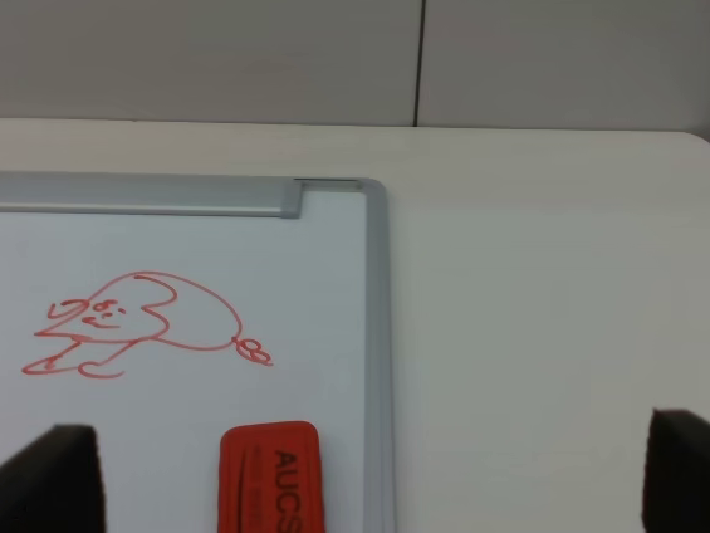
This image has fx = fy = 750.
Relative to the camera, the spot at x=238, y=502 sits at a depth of forty centimetres.
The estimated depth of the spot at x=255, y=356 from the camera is fifty centimetres.
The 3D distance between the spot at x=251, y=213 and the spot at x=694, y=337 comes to thirty-three centimetres.
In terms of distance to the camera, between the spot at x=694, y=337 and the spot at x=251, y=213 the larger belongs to the spot at x=251, y=213.
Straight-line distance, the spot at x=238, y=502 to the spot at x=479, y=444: fifteen centimetres.
